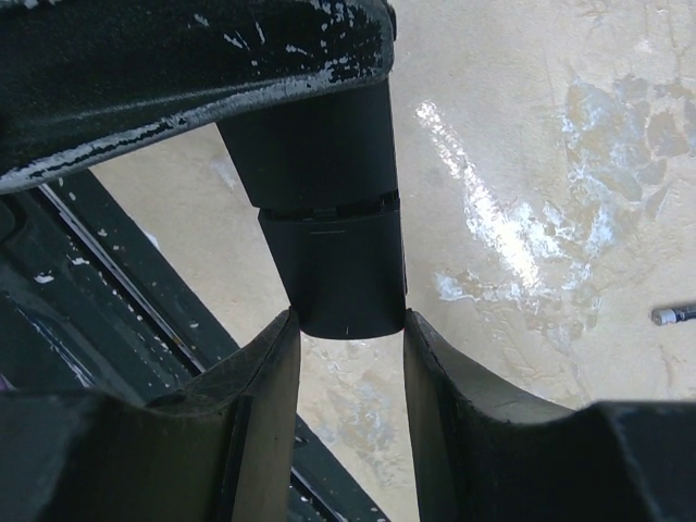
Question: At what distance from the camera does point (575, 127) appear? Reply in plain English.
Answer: 250 millimetres from the camera.

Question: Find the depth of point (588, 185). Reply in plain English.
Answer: Approximately 259 millimetres.

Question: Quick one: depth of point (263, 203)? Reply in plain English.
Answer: Approximately 112 millimetres.

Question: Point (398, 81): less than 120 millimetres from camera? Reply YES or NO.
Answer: NO

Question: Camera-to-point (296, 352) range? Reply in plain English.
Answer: Close to 128 millimetres.

